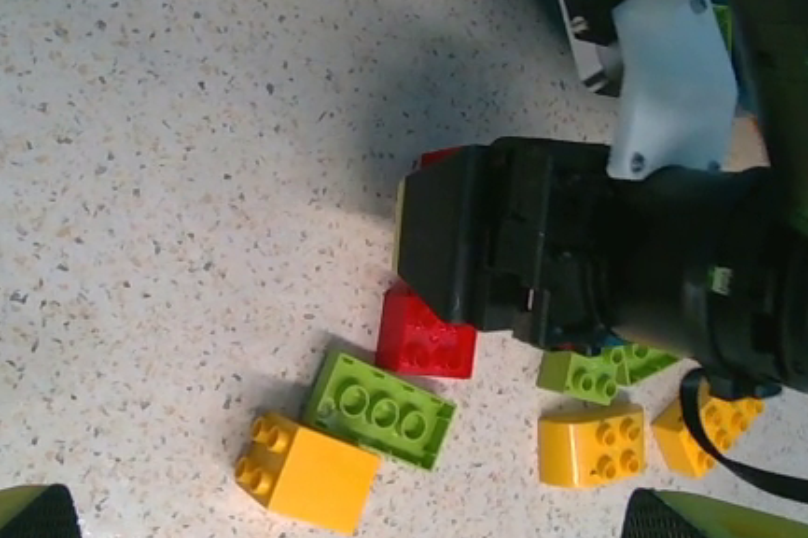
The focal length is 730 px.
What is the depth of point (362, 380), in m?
0.297
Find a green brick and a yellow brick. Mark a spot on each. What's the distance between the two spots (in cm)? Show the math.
Green brick: pixel (359, 404), depth ≈ 29.7 cm
Yellow brick: pixel (308, 475), depth ≈ 26.4 cm
Gap across the image ≈ 2.7 cm
Depth gap = 29.7 − 26.4 = 3.3 cm
Straight-line distance = √(gap across the image² + depth gap²) = √(2.7² + 3.3²) = 4.3 cm
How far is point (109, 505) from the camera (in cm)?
26.2
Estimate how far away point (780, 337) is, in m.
0.175
